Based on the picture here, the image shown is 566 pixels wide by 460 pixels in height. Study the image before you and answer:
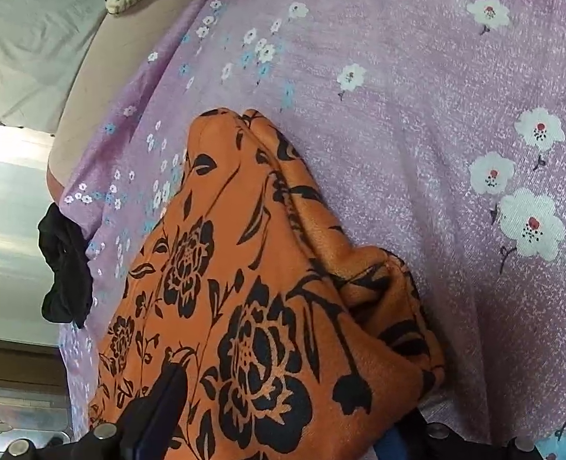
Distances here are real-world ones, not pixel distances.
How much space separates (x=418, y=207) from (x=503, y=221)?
0.113ft

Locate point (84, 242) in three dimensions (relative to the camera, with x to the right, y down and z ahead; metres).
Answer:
(-0.460, 0.015, 0.647)

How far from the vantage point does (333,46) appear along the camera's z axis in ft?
0.57

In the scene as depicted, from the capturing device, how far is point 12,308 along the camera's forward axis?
3.229 feet

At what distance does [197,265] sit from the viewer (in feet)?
0.64

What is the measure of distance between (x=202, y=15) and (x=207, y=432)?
1.821 feet

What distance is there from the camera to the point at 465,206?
9.9cm

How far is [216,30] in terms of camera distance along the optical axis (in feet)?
1.24

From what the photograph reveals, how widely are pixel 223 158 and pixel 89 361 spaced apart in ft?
1.62

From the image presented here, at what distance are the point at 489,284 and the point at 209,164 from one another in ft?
0.61

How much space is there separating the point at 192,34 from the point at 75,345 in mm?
724

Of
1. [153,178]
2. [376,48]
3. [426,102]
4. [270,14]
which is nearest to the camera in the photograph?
[426,102]

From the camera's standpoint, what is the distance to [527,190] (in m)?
0.08

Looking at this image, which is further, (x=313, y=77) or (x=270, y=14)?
(x=270, y=14)

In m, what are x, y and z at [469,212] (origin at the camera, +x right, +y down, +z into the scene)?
(0.064, -0.008, 0.098)

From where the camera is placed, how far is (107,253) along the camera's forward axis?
1.638 ft

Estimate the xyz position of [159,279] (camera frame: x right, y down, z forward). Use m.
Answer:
(-0.100, 0.038, 0.245)

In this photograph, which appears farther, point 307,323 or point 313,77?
point 313,77

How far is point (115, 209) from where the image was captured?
0.52 m

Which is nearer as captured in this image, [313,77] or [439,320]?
[439,320]

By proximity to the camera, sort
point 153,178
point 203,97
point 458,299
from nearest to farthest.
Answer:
1. point 458,299
2. point 203,97
3. point 153,178

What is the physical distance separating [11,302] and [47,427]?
54.7cm

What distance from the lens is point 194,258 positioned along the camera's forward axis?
202 mm
